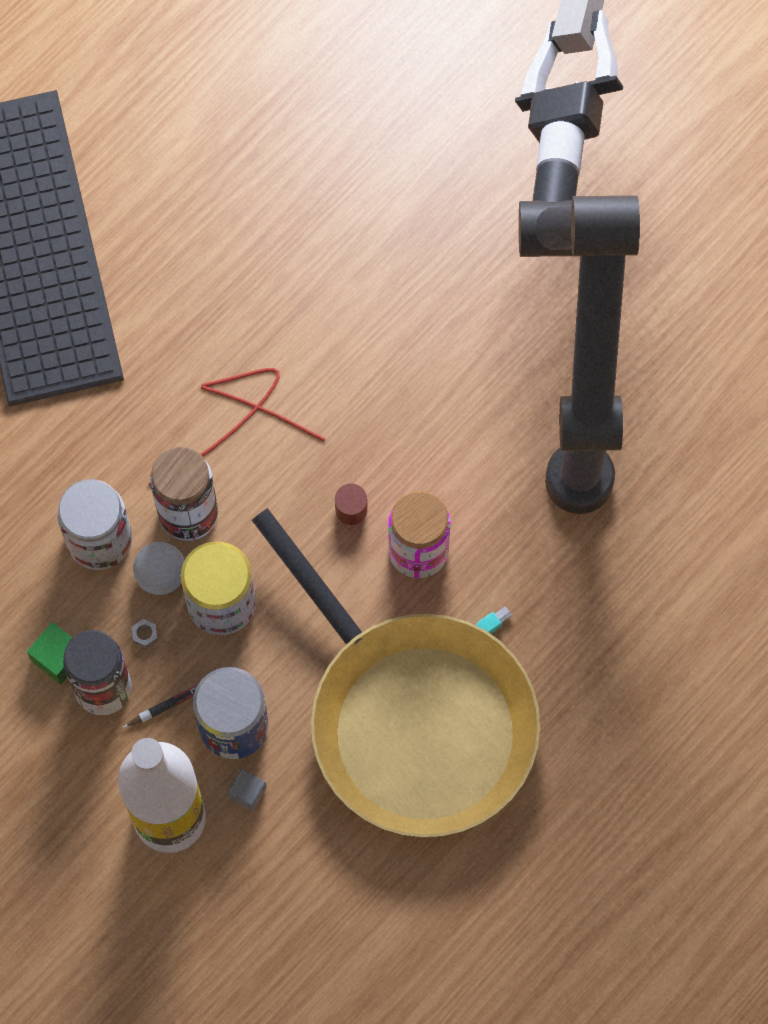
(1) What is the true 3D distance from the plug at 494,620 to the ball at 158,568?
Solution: Approximately 0.36 m
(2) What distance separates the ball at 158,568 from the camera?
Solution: Approximately 3.09 m
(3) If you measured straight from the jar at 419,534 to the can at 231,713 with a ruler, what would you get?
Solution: Approximately 0.27 m
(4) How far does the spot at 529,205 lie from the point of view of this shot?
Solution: Approximately 2.96 m
